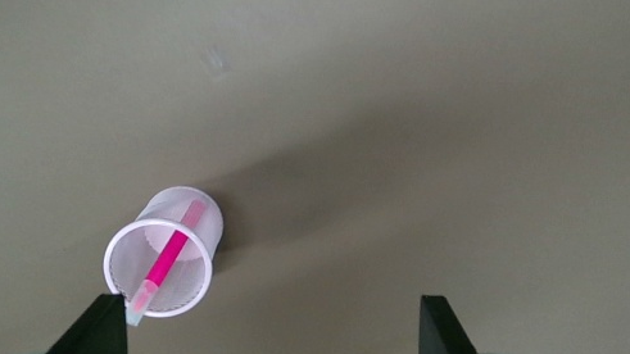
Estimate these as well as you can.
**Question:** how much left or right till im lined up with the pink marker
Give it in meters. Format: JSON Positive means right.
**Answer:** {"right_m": -0.115}

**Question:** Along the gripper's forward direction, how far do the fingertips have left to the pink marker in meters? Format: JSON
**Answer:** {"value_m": 0.274}

